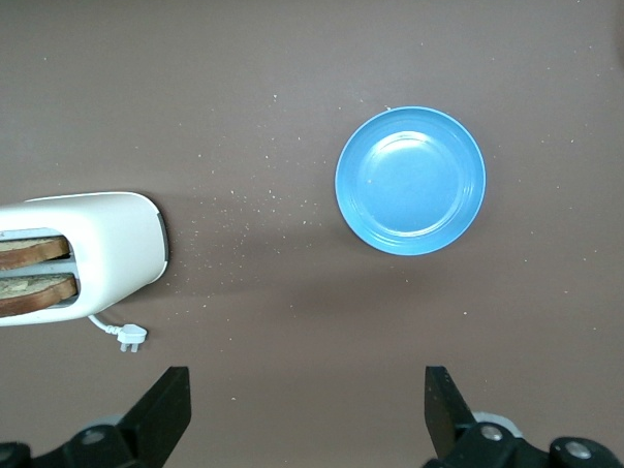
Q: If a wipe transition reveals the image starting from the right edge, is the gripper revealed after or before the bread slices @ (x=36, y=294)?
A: Before
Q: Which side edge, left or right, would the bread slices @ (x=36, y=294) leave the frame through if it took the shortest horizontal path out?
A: Left
